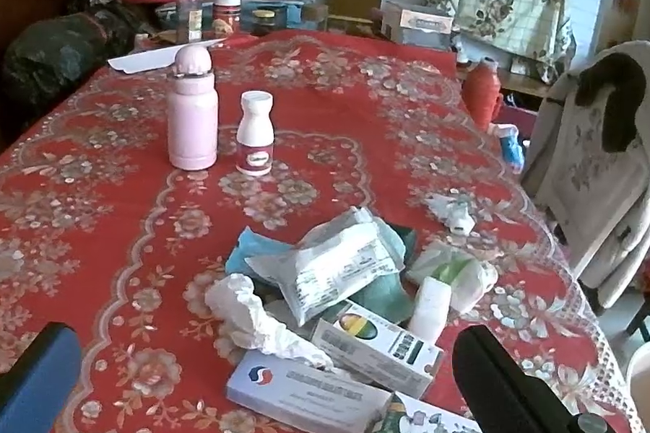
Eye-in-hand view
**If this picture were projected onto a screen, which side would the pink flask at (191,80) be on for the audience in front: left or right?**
left

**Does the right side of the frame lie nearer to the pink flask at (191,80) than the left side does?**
no

